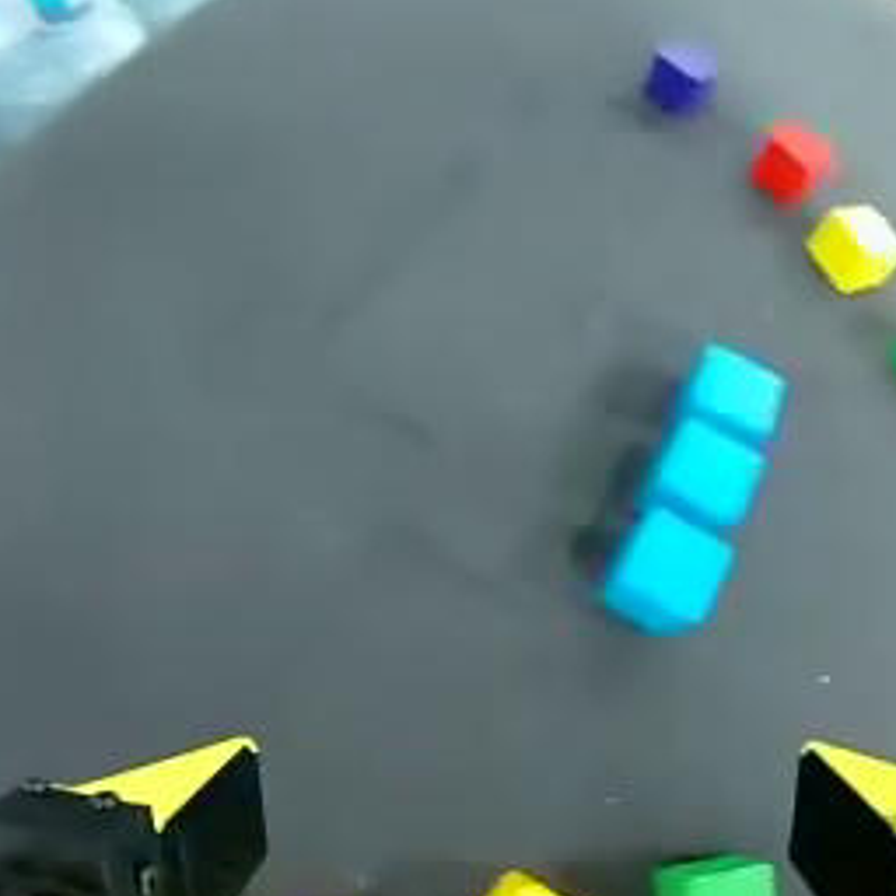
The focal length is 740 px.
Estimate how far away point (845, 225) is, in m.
0.324
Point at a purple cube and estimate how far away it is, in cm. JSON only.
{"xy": [684, 68], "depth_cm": 34.7}
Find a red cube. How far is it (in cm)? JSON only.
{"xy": [792, 169], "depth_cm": 34.0}
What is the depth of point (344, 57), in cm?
34.5
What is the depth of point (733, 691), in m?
0.258
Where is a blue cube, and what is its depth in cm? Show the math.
Pixel: (670, 572)
Opposite edges: (619, 550), (712, 600)
Size in pixels = sqrt((712 - 619)**2 + (600 - 550)**2) = 106 px
Real size ~ 3.6 cm
Distance from the camera = focal length * real size / size in pixels = 740 * 3.6 / 106 = 25.1 cm
